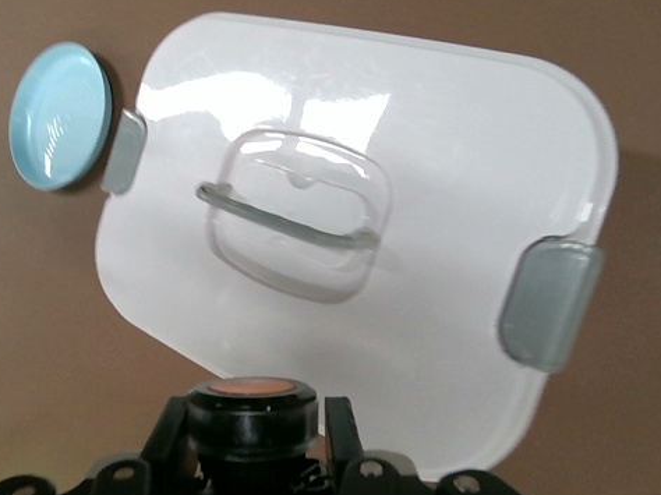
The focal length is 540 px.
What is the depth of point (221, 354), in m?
0.36
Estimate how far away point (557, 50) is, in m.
0.41
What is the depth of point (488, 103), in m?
0.28
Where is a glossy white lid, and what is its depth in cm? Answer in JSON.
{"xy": [491, 145], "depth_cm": 28.4}
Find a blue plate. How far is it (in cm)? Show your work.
Location: (60, 117)
Edge pixels: (42, 188), (78, 45)
Size in pixels = sqrt((78 - 42)^2 + (188 - 45)^2) = 147 px
Real size ≈ 18.2 cm
Distance from the camera = focal length * real size / size in pixels = 540 * 18.2 / 147 = 66.9 cm
